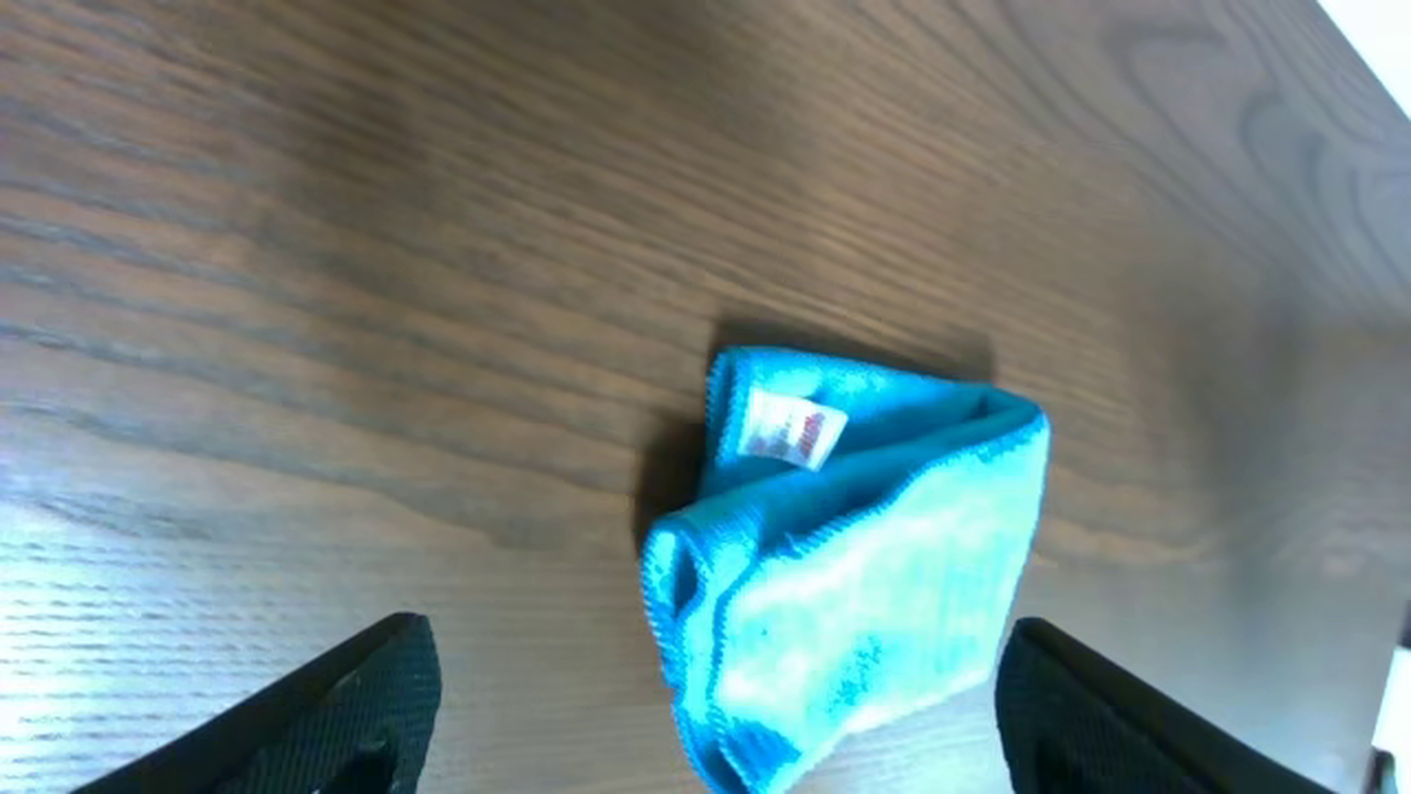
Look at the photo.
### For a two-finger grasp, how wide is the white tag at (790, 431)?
It measures about 2.0 centimetres.

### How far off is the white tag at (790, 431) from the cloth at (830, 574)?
It's about 4.5 centimetres.

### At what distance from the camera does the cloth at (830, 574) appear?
Estimated at 21.5 centimetres.

